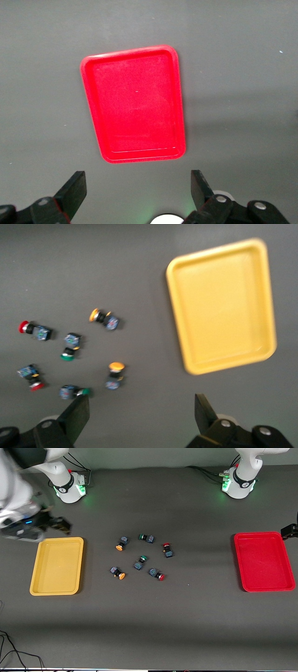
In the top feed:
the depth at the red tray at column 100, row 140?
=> That's 56.3 cm.
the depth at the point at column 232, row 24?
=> That's 45.1 cm.
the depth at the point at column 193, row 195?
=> That's 14.5 cm.
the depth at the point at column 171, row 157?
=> That's 55.1 cm.
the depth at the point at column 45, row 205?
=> That's 10.2 cm.
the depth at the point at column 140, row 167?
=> That's 60.0 cm.
